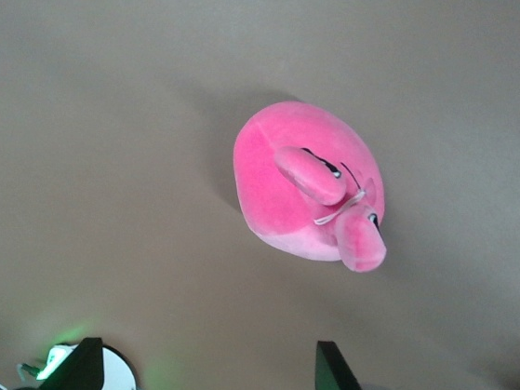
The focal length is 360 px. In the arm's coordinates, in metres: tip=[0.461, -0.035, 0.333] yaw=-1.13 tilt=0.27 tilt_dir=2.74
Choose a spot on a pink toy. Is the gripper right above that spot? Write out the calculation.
Pink toy: at (304, 185)
Spot straight below the gripper: (264, 233)
Gap right in the picture: about 0.039 m
Gap up in the picture: about 0.060 m
Picture right, in the arm's axes = (cos(yaw), sin(yaw)) = (cos(-1.13), sin(-1.13)) = (0.427, -0.904)
Picture up, in the arm's axes = (-sin(yaw), cos(yaw)) = (0.904, 0.427)
Move = gap right * picture right + gap up * picture up = 0.039 * (0.427, -0.904) + 0.060 * (0.904, 0.427) = (0.071, -0.010) m
New position = tip + move = (0.461, -0.035) + (0.071, -0.010) = (0.532, -0.045) m
Length of the move = sqrt(0.071^2 + (-0.010)^2) = 0.072 m
Lined up (within 0.02 m)? 0.072 >= 0.02, so no
